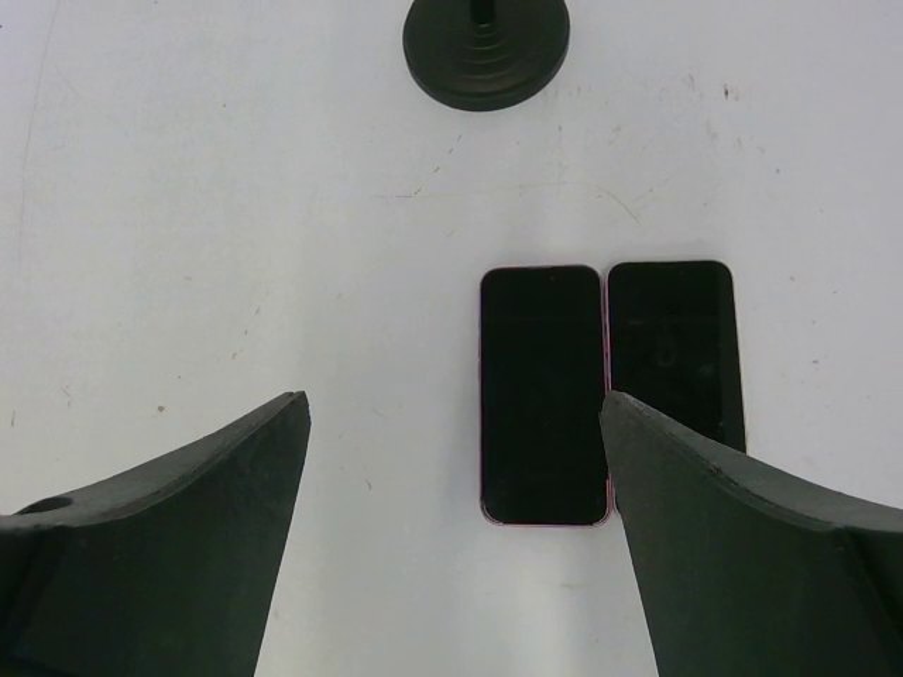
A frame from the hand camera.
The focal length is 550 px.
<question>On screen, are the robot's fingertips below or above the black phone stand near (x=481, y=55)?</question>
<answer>Below.</answer>
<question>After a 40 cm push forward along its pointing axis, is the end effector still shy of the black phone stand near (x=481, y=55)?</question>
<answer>No.</answer>
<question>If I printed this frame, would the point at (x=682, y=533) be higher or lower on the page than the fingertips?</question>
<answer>Lower.</answer>
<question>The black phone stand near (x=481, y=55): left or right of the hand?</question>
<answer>right</answer>
